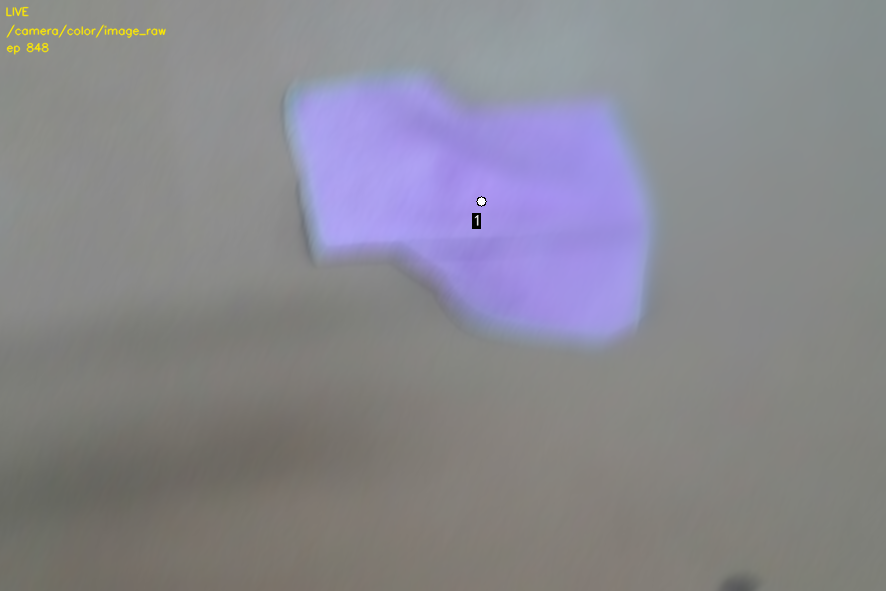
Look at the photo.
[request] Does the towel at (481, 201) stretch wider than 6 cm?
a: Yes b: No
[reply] a: Yes
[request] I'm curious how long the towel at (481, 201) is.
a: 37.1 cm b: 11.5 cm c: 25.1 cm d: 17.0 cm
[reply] c: 25.1 cm
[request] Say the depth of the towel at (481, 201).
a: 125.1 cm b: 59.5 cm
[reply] b: 59.5 cm
